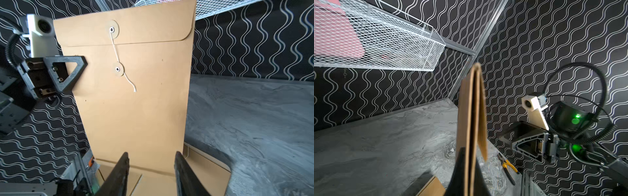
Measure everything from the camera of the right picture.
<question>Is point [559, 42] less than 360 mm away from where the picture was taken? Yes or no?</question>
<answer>no</answer>
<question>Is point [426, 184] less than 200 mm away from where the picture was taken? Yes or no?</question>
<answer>no</answer>
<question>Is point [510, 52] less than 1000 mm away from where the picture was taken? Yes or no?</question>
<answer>yes</answer>
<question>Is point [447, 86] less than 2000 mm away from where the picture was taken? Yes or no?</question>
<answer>yes</answer>
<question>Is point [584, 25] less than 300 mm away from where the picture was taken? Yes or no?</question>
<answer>no</answer>
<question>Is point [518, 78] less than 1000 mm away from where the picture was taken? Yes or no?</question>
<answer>yes</answer>
